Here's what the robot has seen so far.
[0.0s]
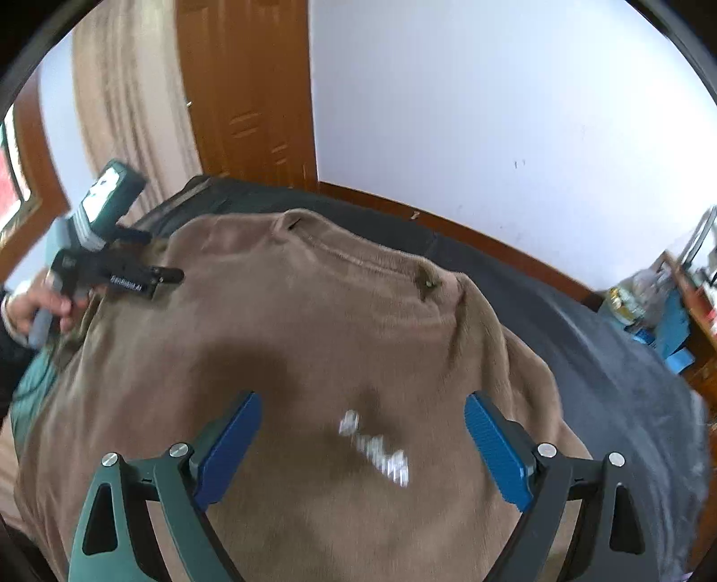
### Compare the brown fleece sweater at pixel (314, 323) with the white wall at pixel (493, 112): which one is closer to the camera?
The brown fleece sweater.

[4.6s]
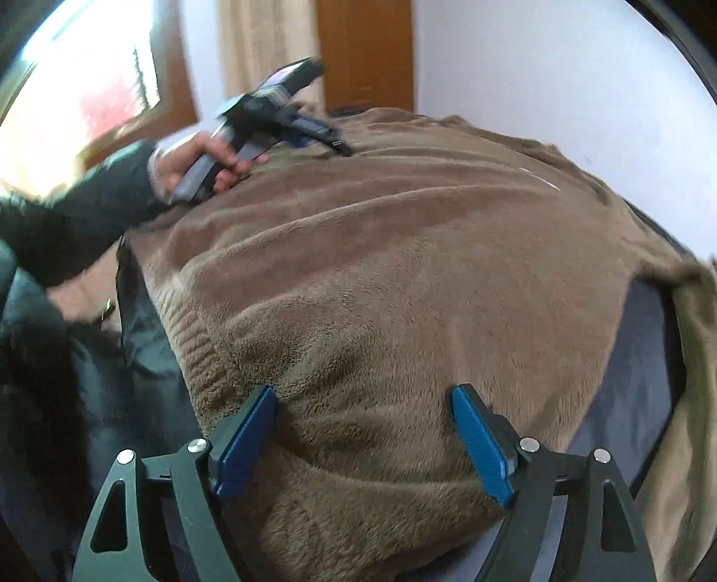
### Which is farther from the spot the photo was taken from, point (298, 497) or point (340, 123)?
Point (340, 123).

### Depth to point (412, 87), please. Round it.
147 cm.

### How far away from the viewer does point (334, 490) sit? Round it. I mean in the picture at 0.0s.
18 cm.

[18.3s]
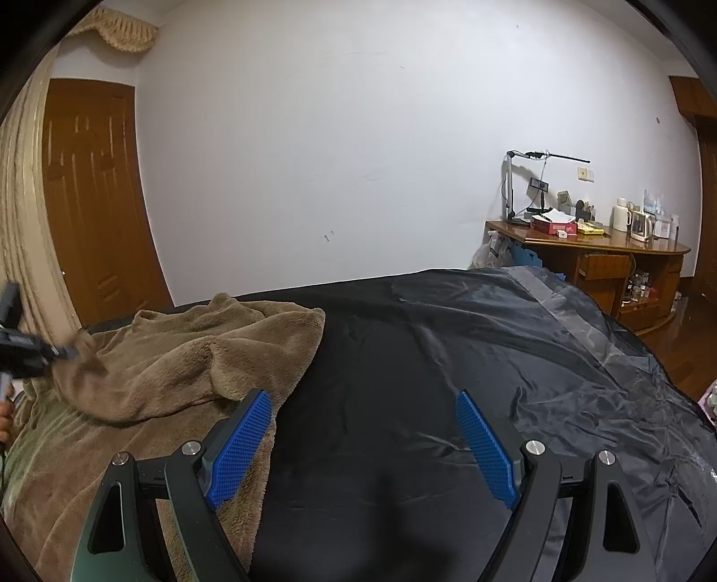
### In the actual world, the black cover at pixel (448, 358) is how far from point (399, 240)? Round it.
135 cm.

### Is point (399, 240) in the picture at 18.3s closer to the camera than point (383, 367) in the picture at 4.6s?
Nope.

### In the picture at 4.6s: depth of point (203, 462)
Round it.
7 cm.

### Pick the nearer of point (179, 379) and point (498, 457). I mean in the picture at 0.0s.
Point (498, 457).

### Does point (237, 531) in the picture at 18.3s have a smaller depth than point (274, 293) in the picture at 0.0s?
Yep.

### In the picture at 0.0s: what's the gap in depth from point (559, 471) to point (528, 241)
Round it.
122 cm.

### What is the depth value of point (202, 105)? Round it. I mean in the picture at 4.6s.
85 cm.

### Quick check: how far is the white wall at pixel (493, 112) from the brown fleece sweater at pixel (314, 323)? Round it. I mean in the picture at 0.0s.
131 cm.

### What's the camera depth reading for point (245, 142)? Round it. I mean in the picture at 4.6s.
26 cm.

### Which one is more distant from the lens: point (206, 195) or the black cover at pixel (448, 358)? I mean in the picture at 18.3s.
Point (206, 195).

